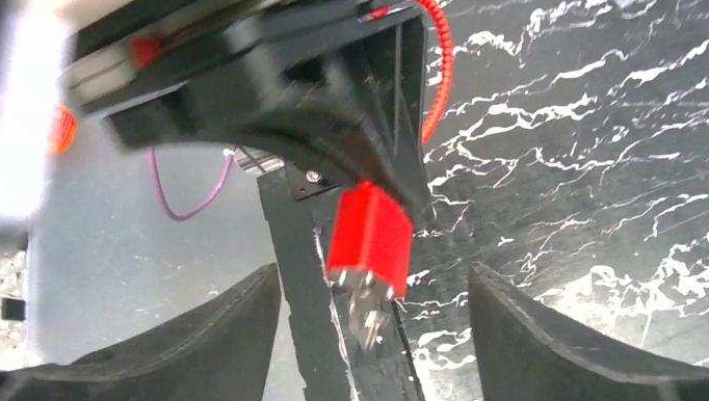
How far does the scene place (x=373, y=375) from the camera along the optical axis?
0.46m

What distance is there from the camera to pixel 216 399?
9.1 cm

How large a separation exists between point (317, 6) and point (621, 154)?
0.46 meters

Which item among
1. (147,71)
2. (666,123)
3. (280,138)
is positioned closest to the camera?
(147,71)

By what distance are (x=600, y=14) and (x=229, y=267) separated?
1.779 ft

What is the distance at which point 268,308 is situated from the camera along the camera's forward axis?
13.3 centimetres

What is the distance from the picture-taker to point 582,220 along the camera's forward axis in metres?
0.45

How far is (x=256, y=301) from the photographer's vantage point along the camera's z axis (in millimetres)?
118

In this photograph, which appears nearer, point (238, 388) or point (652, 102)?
point (238, 388)

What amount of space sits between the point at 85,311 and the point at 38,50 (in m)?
0.65

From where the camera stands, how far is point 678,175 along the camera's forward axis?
1.425 feet

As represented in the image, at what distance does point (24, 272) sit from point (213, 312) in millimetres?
729

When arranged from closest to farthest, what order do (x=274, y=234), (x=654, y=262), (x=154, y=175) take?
1. (x=654, y=262)
2. (x=274, y=234)
3. (x=154, y=175)

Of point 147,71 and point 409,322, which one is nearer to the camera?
point 147,71

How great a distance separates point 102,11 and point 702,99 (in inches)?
21.88

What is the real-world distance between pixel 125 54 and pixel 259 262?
1.532ft

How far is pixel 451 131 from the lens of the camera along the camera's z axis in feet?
1.74

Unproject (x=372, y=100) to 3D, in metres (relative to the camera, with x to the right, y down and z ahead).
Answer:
(0.006, -0.034, 0.155)

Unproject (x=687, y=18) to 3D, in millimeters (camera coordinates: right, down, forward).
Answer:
(375, -205, 489)

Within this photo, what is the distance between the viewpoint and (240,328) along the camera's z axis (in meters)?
0.10

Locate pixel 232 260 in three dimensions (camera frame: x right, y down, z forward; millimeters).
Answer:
(-150, 75, 564)

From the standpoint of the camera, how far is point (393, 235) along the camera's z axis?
163 mm

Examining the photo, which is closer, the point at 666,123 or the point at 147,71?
the point at 147,71
